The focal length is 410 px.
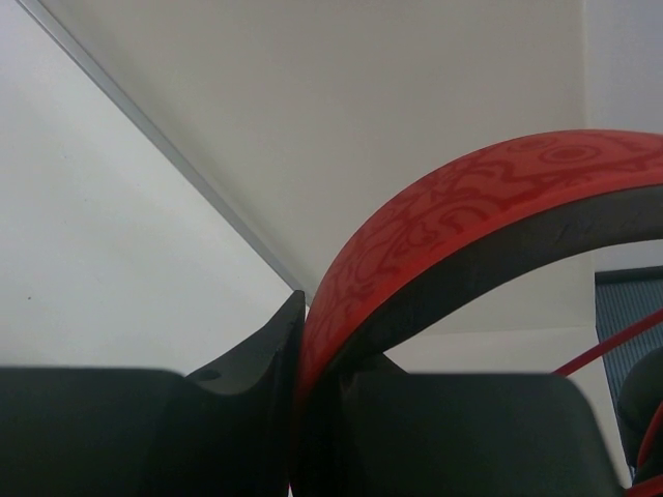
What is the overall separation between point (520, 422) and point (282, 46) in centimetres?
50.0

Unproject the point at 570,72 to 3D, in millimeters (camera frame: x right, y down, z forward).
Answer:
(251, -188, 422)

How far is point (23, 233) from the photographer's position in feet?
1.380

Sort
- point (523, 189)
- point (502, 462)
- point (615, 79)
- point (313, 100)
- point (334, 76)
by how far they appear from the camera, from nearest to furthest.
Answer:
point (502, 462), point (523, 189), point (334, 76), point (313, 100), point (615, 79)

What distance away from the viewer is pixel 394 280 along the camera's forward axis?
0.073m

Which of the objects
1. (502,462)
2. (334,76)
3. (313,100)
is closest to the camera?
(502,462)

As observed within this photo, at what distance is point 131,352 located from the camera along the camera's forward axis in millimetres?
507

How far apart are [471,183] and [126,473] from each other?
6.7 cm

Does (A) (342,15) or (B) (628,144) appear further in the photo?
(A) (342,15)

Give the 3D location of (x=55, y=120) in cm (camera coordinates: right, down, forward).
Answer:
(-32.1, -15.3, 46.7)

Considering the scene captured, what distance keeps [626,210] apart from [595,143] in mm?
13

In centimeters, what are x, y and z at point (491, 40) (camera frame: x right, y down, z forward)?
(16.1, -21.3, 40.7)

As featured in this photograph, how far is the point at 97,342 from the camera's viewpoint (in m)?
0.472

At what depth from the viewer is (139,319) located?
0.525m

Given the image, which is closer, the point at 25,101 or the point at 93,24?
the point at 25,101

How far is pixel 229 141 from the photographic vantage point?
23.55 inches

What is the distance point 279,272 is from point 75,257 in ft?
1.313

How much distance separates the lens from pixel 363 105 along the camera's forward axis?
497mm

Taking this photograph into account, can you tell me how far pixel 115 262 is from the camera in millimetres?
508

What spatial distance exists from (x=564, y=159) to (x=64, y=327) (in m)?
0.510

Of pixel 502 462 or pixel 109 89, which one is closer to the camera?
pixel 502 462

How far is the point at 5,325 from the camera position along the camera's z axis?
395 millimetres

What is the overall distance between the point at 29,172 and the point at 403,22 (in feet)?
1.398
